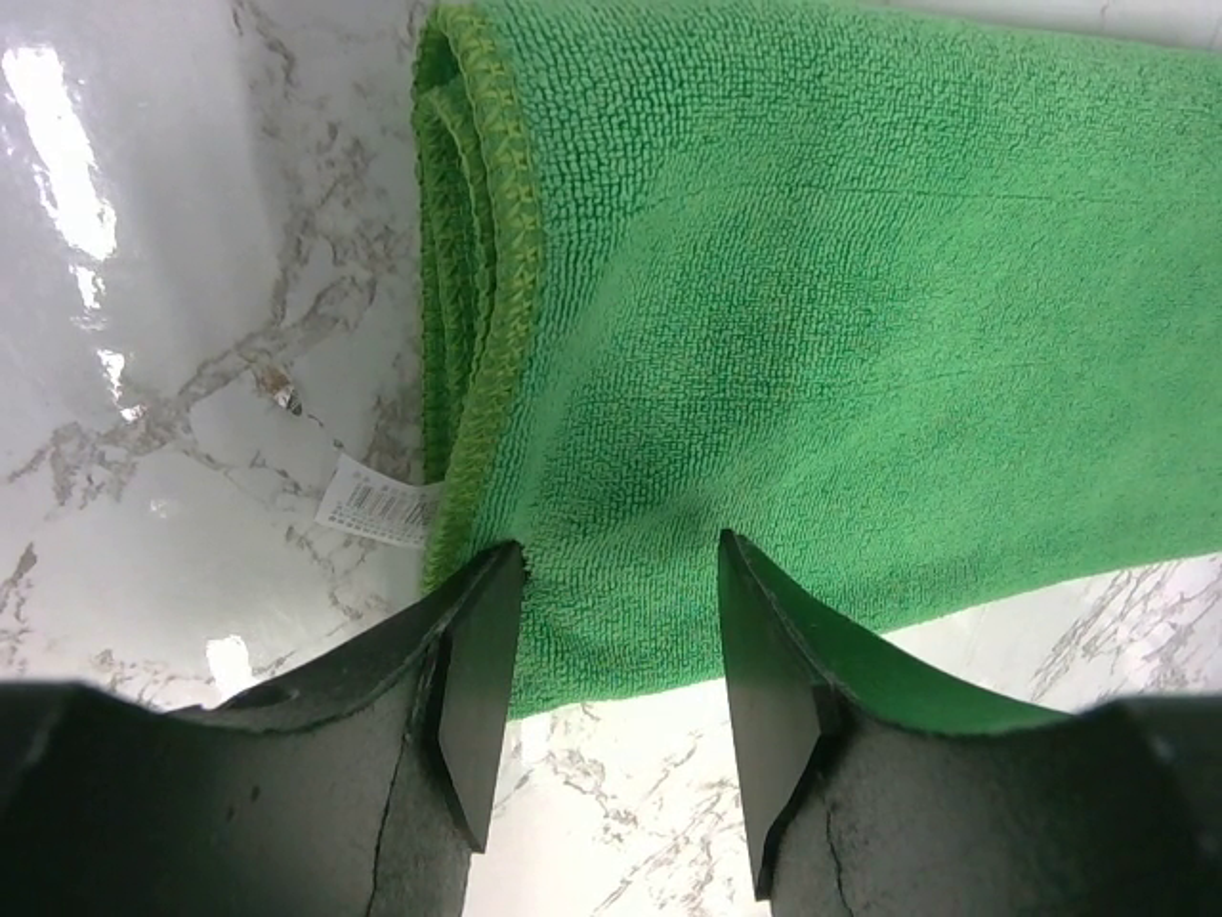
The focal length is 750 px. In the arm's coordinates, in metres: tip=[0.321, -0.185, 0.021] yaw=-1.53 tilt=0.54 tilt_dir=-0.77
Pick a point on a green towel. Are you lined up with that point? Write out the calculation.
Green towel: pixel (850, 285)
Spot straight below the gripper: (613, 555)
Error right in the picture ≈ 0.044 m
Error up in the picture ≈ 0.051 m
Picture right, in the arm's axes = (cos(yaw), sin(yaw)) = (cos(-1.53), sin(-1.53)) = (0.041, -0.999)
Picture up, in the arm's axes = (-sin(yaw), cos(yaw)) = (0.999, 0.041)
Move = error right * picture right + error up * picture up = 0.044 * (0.041, -0.999) + 0.051 * (0.999, 0.041) = (0.053, -0.042) m
New position = tip + move = (0.321, -0.185) + (0.053, -0.042) = (0.374, -0.227) m
Length of the move = sqrt(0.053^2 + (-0.042)^2) = 0.068 m
Lined up (within 0.02 m)? 0.068 >= 0.02, so no
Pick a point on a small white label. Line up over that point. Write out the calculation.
Small white label: pixel (367, 505)
Spot straight below the gripper: (613, 555)
Error right in the picture ≈ -0.043 m
Error up in the picture ≈ 0.016 m
Picture right, in the arm's axes = (cos(yaw), sin(yaw)) = (cos(-1.53), sin(-1.53)) = (0.041, -0.999)
Picture up, in the arm's axes = (-sin(yaw), cos(yaw)) = (0.999, 0.041)
Move = error right * picture right + error up * picture up = -0.043 * (0.041, -0.999) + 0.016 * (0.999, 0.041) = (0.014, 0.044) m
New position = tip + move = (0.321, -0.185) + (0.014, 0.044) = (0.335, -0.141) m
Length of the move = sqrt(0.014^2 + 0.044^2) = 0.046 m
Lined up before the move (within 0.02 m)? 0.046 >= 0.02, so no
